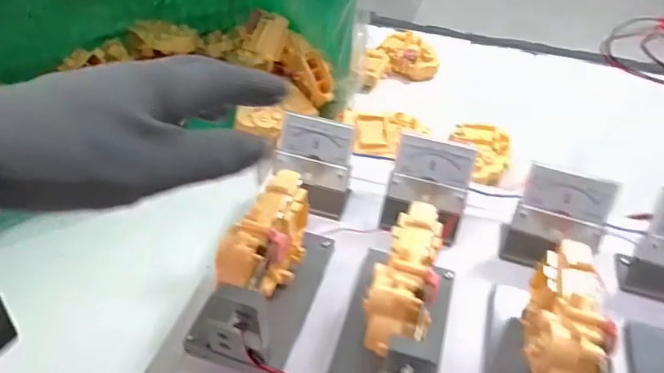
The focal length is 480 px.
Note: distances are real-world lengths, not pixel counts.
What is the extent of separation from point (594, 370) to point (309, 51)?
0.433 meters

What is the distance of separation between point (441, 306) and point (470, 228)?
0.089 m

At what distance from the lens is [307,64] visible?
56.6 cm

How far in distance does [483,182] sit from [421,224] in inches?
10.07

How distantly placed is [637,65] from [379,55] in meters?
0.418

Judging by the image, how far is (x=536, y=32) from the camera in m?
0.875

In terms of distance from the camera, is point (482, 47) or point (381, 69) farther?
point (482, 47)

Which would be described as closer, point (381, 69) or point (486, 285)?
point (486, 285)

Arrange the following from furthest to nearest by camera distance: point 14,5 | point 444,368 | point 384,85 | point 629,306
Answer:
point 384,85 > point 14,5 > point 629,306 > point 444,368

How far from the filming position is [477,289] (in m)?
0.375

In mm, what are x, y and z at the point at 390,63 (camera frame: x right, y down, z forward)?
(84, -178, 698)

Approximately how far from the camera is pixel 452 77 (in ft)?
2.374

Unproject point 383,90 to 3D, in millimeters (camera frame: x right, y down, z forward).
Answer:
(74, -138, 693)

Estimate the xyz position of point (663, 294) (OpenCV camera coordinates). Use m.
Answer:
(0.256, 0.083, 0.374)

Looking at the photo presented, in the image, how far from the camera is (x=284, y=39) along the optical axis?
1.873ft

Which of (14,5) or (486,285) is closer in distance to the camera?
(486,285)

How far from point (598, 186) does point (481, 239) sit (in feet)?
0.321

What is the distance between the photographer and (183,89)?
21.1 centimetres

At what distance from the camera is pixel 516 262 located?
15.33 inches

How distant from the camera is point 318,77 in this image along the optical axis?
1.881ft

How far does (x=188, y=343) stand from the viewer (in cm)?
31.7

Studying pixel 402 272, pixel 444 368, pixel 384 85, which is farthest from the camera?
pixel 384 85

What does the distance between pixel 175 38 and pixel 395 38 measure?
0.320 metres
